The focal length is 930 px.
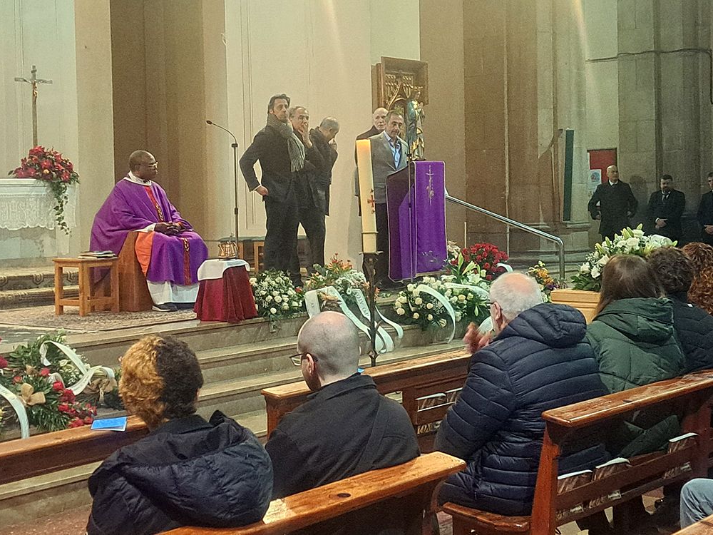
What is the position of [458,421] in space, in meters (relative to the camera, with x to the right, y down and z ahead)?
(0.33, 0.51, 3.04)

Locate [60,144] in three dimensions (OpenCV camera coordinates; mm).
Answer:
(-3208, -1332, 10042)

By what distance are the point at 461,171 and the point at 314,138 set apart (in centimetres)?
460

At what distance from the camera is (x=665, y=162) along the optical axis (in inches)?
536

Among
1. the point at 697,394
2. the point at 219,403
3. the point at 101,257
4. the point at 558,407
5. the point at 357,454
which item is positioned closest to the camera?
the point at 357,454

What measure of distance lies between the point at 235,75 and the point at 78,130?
2017mm

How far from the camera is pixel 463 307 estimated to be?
784 cm

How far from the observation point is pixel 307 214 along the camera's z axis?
348 inches

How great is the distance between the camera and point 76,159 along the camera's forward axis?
10144 millimetres

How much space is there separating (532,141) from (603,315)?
9.10m

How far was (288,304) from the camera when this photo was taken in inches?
281

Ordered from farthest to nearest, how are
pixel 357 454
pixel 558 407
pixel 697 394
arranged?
pixel 697 394, pixel 558 407, pixel 357 454

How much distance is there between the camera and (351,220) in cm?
1023

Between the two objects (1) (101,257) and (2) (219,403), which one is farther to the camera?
(1) (101,257)

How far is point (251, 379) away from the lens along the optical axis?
20.6ft

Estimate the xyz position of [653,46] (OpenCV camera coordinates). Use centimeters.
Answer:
(438, -326, 1369)

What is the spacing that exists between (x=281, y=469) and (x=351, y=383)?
304 mm

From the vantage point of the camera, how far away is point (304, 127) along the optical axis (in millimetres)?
8624

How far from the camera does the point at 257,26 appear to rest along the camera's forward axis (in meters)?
9.81

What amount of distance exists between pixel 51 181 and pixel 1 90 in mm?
1635

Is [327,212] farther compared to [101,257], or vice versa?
[327,212]

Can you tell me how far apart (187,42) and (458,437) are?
32.0 ft

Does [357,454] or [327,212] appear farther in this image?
[327,212]
